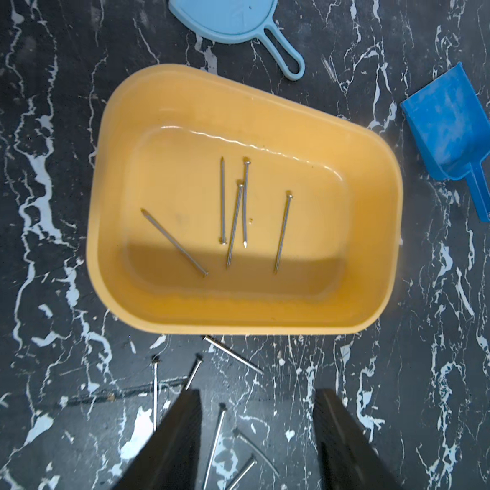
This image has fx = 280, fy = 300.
approx. length of the storage box - 242 mm
more distant of the pale blue handled pan / the storage box - The pale blue handled pan
